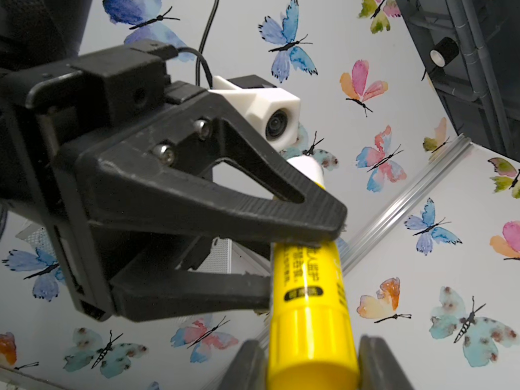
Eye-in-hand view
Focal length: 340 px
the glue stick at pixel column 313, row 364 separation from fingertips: 20 millimetres
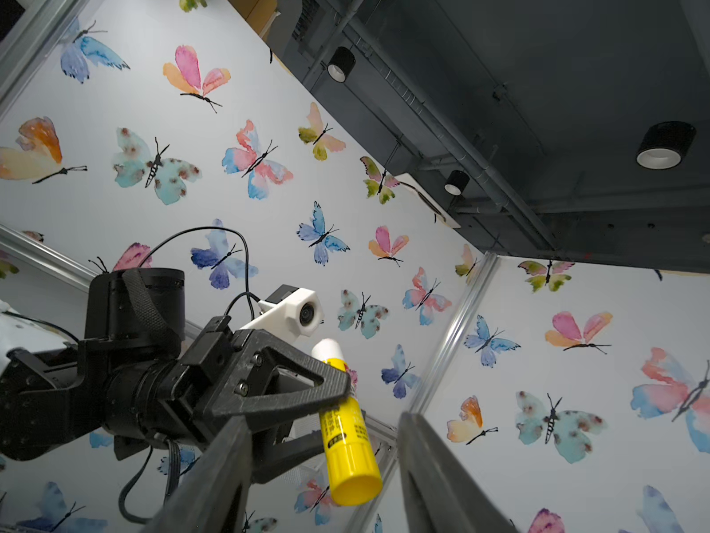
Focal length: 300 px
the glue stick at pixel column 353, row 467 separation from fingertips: 55 millimetres
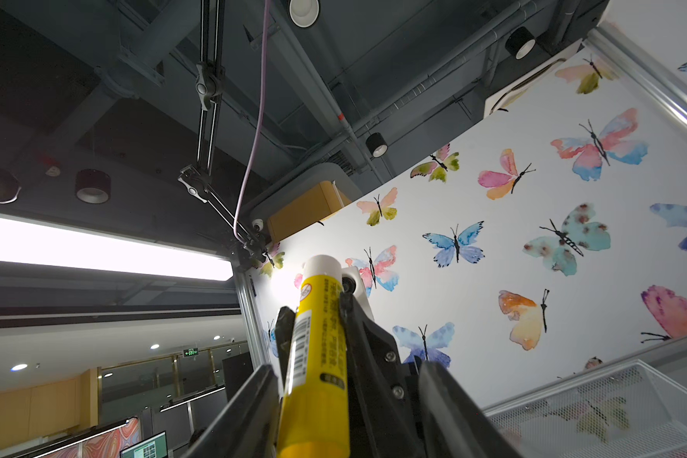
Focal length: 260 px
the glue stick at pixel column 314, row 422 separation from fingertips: 16 millimetres
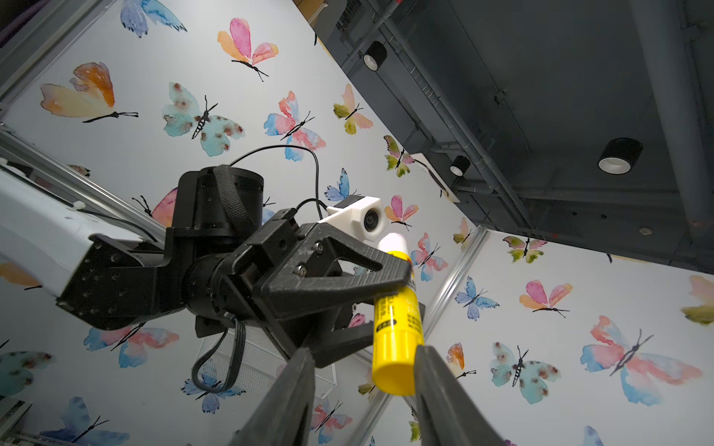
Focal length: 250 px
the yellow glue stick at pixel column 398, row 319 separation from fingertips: 27 millimetres
